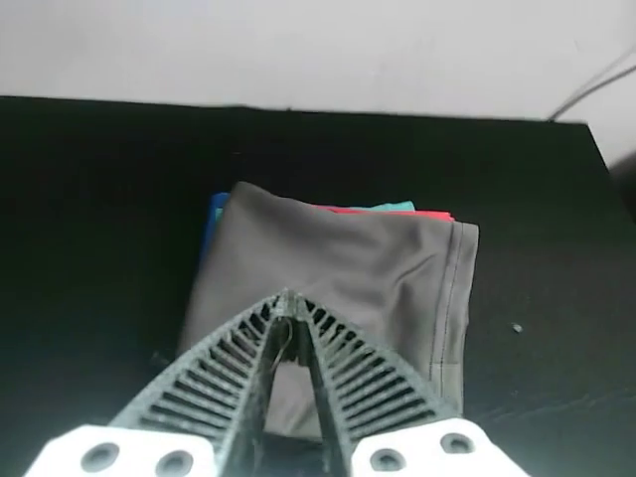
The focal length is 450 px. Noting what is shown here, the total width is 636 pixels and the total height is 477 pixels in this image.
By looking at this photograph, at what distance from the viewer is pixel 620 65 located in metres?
0.471

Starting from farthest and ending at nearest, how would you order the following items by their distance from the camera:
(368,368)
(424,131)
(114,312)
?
(424,131)
(114,312)
(368,368)

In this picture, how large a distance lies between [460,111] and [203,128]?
0.908ft

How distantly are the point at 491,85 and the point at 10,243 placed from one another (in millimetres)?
467

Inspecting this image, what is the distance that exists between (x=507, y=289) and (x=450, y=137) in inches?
6.95

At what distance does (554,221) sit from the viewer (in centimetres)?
46.5

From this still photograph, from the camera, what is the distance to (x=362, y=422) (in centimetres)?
8.6

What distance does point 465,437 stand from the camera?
78 millimetres

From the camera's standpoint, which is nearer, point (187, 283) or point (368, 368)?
point (368, 368)

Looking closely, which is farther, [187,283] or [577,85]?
[577,85]

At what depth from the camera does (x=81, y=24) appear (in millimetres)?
356

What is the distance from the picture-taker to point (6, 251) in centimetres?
34.2

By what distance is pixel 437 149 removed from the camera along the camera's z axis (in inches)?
18.80

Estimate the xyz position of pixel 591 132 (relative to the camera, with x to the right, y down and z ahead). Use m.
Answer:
(0.317, -0.130, 0.550)

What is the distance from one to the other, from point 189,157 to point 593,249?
0.409 metres

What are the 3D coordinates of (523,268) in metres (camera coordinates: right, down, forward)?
(0.183, 0.029, 0.430)

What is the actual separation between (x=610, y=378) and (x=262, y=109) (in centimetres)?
40.7

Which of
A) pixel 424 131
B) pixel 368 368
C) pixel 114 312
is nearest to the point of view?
pixel 368 368

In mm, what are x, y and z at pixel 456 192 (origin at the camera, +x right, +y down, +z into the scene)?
(127, -47, 457)

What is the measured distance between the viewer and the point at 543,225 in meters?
0.460

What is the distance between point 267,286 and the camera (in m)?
0.328

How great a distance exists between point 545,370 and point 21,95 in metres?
0.524
